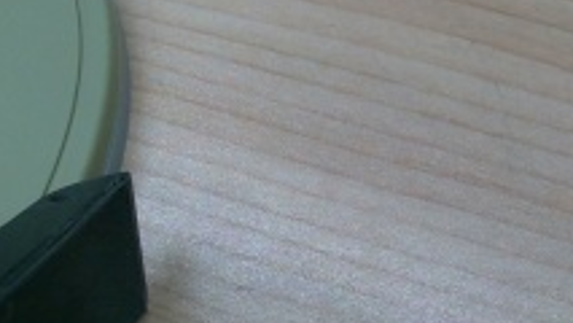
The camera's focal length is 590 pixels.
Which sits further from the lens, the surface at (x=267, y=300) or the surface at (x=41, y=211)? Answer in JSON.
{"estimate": "surface at (x=267, y=300)"}
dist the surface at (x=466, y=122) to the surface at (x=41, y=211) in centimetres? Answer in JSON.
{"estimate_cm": 7.1}
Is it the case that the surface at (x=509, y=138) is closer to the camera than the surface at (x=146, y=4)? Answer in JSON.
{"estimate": true}
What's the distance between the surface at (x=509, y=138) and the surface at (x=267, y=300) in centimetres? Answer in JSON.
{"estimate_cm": 5.1}
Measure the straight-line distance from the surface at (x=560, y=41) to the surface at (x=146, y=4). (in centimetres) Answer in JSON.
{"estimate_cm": 8.6}
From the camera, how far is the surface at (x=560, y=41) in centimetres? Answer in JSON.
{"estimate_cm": 11.0}
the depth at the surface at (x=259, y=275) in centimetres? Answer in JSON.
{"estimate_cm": 9.8}
